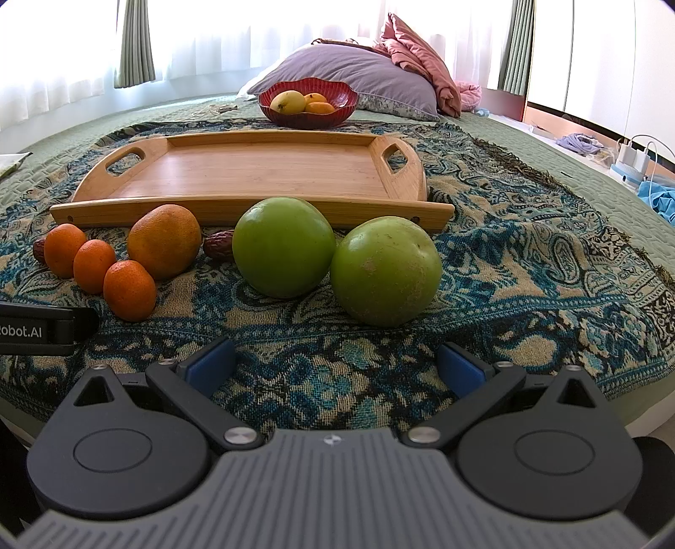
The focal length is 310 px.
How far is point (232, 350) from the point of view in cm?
13.2

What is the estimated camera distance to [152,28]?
1187 mm

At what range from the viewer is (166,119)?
0.80 m

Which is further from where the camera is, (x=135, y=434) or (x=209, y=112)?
(x=209, y=112)

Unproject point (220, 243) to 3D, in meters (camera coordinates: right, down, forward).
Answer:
(-0.071, -0.016, 0.190)

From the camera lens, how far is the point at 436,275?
0.15 meters

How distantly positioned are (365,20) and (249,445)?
6.036ft

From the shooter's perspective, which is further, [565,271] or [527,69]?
[527,69]

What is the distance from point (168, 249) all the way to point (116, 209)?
11.0 cm

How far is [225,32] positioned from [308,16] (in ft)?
1.52

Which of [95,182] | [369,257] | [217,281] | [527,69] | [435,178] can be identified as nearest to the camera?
[369,257]

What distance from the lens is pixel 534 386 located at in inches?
2.77

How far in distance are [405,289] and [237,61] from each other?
1812 mm

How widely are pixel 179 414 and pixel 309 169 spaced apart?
30.3cm

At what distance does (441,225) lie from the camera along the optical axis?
0.24 meters

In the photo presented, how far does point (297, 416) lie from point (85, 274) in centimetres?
15.5

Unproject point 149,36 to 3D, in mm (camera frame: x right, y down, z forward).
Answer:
(-1031, -1295, 1164)

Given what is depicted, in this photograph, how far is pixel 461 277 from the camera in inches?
7.58

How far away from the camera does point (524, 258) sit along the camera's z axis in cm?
21.3

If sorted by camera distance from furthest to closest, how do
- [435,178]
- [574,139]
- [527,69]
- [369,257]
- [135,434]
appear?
1. [527,69]
2. [574,139]
3. [435,178]
4. [369,257]
5. [135,434]

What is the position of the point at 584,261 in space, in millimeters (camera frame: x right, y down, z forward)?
(225, -7, 216)

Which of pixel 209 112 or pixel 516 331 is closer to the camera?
pixel 516 331

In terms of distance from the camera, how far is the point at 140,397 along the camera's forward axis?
0.07 m
